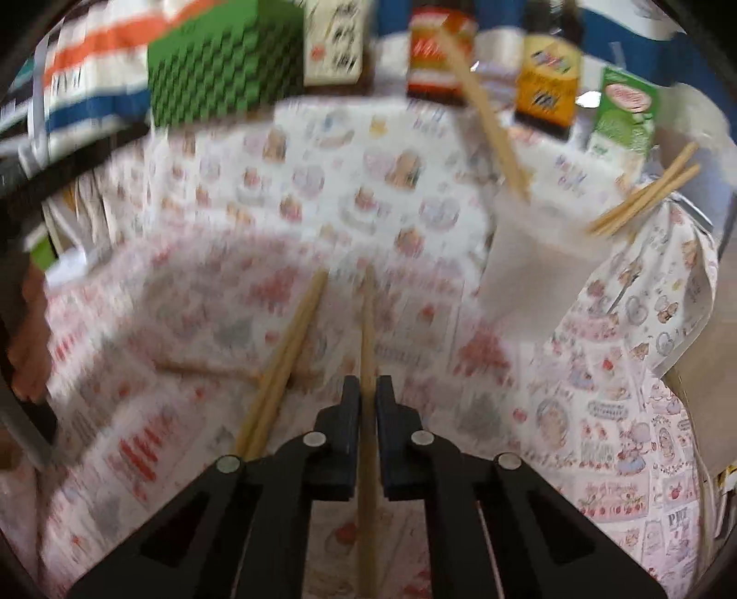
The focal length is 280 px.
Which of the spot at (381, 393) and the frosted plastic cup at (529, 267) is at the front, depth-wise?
It's the spot at (381, 393).
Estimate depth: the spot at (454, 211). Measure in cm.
23.6 cm.
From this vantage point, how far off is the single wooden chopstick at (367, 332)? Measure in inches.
6.7 in from the camera.
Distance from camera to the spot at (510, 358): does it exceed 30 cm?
No.
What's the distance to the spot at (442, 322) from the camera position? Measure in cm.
Maybe 21.0 cm.
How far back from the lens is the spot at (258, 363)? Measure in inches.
Looks like 6.8 in.
